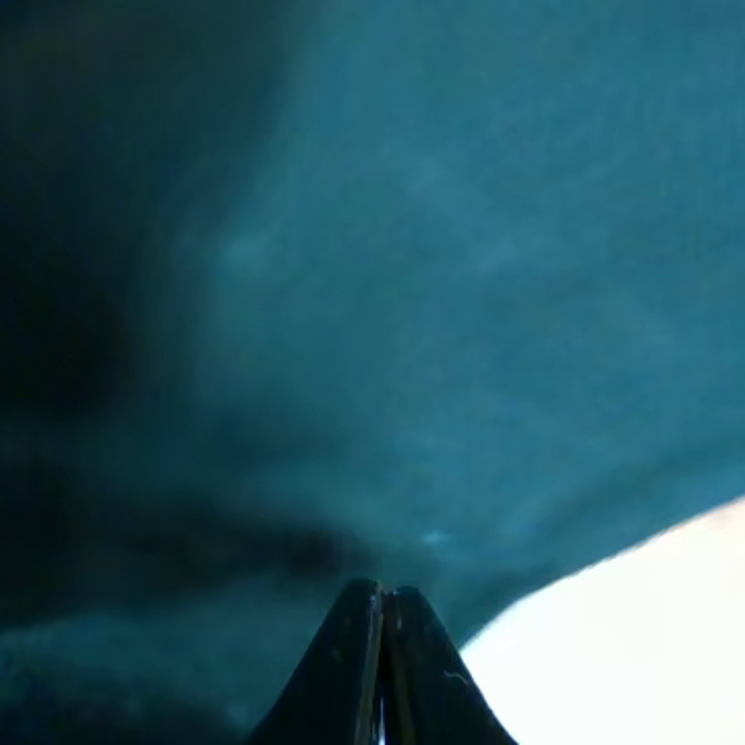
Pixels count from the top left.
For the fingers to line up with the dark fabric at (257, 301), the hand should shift 0.020m left.
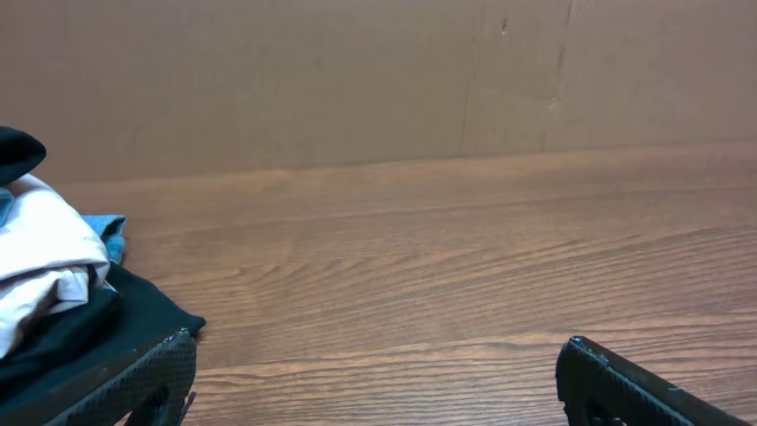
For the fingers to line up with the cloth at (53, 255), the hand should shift 0.217m left.
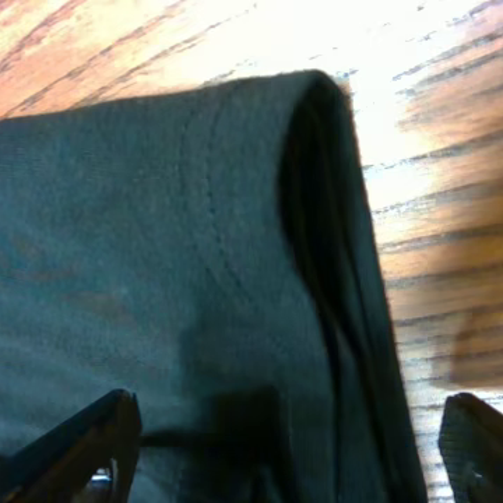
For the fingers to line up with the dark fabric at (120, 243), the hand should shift 0.042m left.
